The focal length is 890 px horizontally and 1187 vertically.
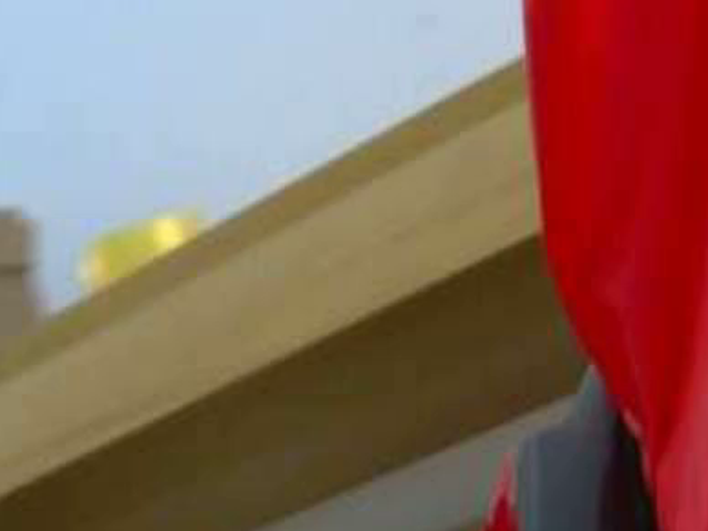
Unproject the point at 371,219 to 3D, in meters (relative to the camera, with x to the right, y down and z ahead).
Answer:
(0.016, -0.024, 0.672)

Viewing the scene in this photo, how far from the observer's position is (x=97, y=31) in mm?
1410

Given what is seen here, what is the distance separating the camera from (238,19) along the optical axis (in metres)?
1.31

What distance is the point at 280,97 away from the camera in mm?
1291

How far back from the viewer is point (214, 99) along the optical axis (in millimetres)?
1334

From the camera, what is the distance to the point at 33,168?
1.47 meters

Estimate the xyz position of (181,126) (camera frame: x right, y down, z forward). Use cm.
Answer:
(-23.1, -14.1, 135.8)

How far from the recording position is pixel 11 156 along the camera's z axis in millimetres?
1482

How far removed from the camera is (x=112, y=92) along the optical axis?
1404 millimetres

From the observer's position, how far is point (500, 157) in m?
0.62

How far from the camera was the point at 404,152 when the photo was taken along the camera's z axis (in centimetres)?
66.9
